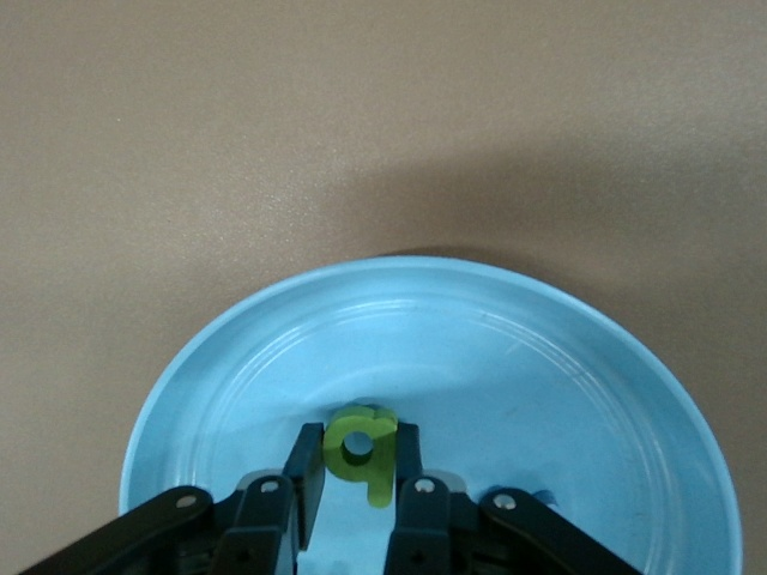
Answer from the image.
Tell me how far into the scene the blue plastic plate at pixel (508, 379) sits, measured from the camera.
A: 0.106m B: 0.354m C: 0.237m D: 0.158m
D: 0.158m
